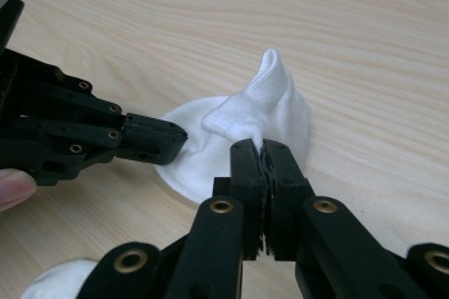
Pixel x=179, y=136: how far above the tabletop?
Pixel x=179, y=136 is 26 mm above the tabletop.
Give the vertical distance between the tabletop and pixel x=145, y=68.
Relative to the tabletop, the height of pixel x=145, y=68 is 0 mm.
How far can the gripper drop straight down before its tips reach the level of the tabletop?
The fingertips are 68 mm off the tabletop.
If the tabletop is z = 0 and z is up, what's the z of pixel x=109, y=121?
Relative to the tabletop, the height of pixel x=109, y=121 is 47 mm.
